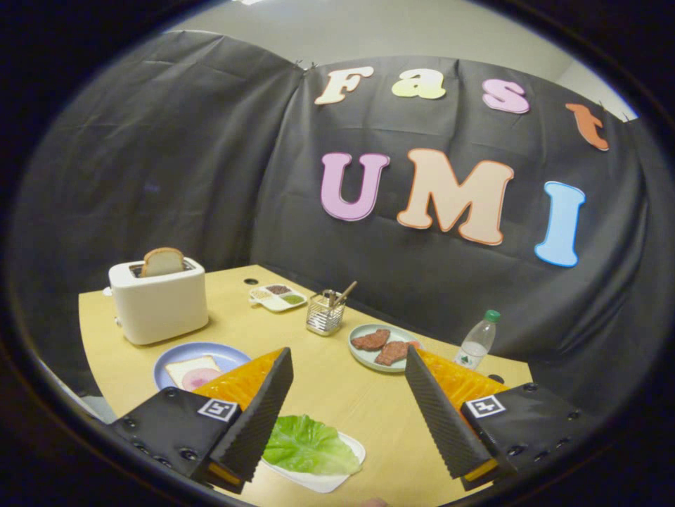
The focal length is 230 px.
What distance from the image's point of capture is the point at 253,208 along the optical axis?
109.5 centimetres

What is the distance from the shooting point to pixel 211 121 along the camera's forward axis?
2.470 feet

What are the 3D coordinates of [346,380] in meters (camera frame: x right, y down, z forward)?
(0.015, 0.303, 0.414)

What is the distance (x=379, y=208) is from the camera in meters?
0.783

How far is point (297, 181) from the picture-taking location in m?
0.972

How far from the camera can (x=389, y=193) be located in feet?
2.482

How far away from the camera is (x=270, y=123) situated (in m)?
0.987

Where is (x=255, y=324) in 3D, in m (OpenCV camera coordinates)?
(-0.220, 0.214, 0.559)

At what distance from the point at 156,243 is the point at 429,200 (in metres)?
1.039

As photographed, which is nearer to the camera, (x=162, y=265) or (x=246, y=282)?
(x=162, y=265)

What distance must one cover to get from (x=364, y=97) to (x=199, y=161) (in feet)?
2.505

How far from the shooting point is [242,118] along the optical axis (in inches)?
34.21

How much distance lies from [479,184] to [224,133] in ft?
3.474

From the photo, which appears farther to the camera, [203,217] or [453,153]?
[203,217]

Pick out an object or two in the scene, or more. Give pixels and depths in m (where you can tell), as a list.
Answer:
- pale green plate [361,355]: 0.500 m
- greens [309,445]
- table [320,395]: 0.357 m
- water bottle [478,341]
- white tray [328,482]
- bread slice [184,367]: 0.298 m

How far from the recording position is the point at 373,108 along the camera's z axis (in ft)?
2.447

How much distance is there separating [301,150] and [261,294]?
739 millimetres

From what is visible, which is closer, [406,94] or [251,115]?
[406,94]
